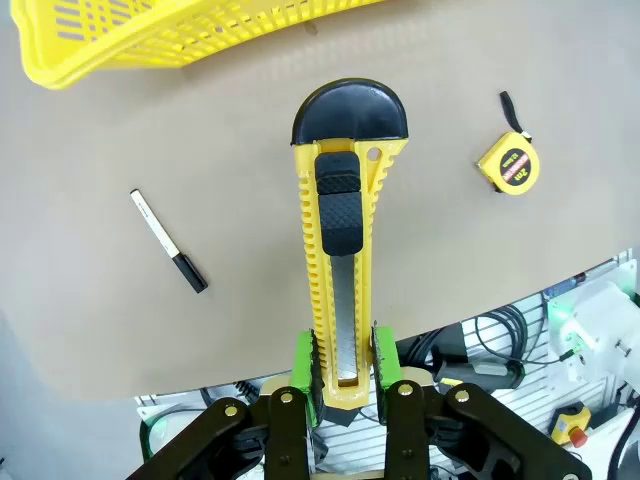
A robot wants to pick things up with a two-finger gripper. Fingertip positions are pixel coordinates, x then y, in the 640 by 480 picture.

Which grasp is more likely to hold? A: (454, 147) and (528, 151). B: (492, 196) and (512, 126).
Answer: B

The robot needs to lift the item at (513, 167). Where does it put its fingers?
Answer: [[491, 129], [525, 194]]

